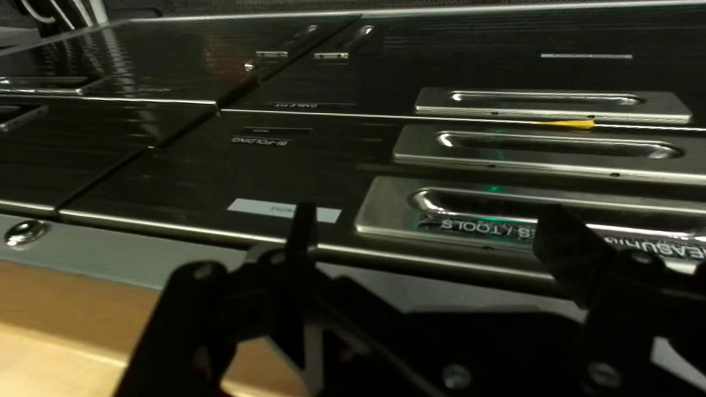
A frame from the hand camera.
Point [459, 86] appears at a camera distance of four hundred twenty-eight millimetres.
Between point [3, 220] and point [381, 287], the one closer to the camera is point [381, 287].
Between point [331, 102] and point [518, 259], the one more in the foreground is point [518, 259].
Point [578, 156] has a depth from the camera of two hundred eighty-one millimetres.
